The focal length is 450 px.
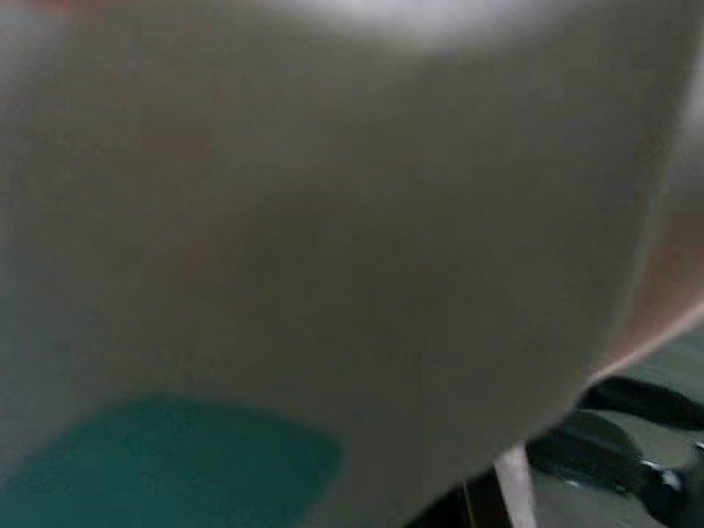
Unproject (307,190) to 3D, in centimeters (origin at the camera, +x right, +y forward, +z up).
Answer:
(-1.2, 12.3, 2.0)

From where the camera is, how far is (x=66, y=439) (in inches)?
3.41

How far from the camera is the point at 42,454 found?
0.280 feet

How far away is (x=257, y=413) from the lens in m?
0.093

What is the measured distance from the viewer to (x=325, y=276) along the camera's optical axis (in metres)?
0.112

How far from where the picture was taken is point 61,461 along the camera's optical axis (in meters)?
0.084

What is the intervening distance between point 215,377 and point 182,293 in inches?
0.93

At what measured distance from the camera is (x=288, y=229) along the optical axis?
0.117 m

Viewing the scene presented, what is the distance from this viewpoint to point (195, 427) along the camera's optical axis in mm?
89

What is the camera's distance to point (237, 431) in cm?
9.0

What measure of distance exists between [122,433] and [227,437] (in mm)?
20

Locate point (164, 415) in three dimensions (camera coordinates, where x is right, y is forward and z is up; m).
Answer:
(-0.038, 0.089, -0.030)

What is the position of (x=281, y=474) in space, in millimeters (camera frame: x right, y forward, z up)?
(-14, 86, -41)

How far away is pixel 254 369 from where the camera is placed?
98mm
